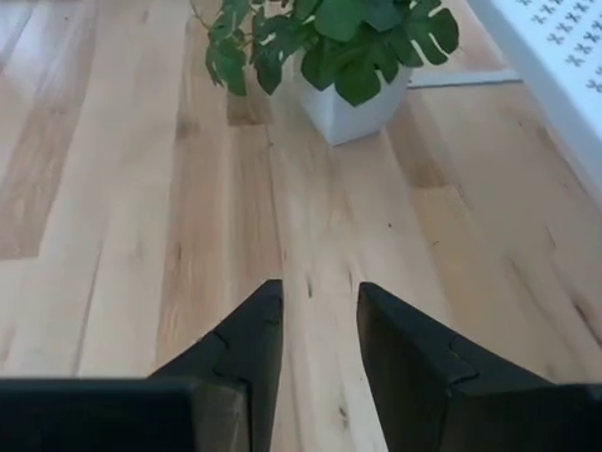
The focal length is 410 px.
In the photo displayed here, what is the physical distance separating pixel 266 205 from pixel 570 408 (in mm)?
264

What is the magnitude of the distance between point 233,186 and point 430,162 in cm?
15.3

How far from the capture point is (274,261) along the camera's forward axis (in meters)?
0.27

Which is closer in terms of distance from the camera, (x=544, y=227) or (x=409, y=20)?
(x=409, y=20)

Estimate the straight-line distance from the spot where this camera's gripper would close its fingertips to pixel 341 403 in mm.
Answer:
133

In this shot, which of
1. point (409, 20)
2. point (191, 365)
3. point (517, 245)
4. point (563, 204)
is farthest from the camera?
point (563, 204)

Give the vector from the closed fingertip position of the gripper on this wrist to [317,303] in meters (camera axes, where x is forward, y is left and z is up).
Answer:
(0.142, -0.004, -0.028)

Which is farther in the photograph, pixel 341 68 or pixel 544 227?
pixel 544 227

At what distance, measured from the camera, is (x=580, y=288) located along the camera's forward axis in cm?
26.1

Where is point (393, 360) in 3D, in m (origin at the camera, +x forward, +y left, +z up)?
(0.079, -0.018, -0.026)

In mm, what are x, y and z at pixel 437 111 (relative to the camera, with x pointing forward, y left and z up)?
(359, -117, 99)

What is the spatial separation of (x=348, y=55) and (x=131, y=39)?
294 mm

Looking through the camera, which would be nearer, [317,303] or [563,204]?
[317,303]

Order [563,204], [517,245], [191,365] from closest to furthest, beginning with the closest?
[191,365] < [517,245] < [563,204]

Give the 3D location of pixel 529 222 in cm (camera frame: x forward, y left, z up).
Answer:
(29.0, -15.8, 0.2)

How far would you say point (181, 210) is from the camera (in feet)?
0.95

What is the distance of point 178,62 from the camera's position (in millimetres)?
398

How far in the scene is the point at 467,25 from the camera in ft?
1.43

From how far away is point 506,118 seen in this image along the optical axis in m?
0.35

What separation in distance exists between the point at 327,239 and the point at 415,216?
0.07 meters

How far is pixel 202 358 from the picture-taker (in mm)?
65

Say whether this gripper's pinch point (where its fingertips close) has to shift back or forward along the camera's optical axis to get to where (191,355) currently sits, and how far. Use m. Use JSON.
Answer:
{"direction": "back", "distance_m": 0.044}

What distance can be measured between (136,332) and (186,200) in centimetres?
10.2

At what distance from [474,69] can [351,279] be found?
258 mm

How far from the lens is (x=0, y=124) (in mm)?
343

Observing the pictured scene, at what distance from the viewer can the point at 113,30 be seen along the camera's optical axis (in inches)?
16.98

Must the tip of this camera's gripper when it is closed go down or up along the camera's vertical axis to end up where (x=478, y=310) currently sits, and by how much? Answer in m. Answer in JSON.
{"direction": "down", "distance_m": 0.032}
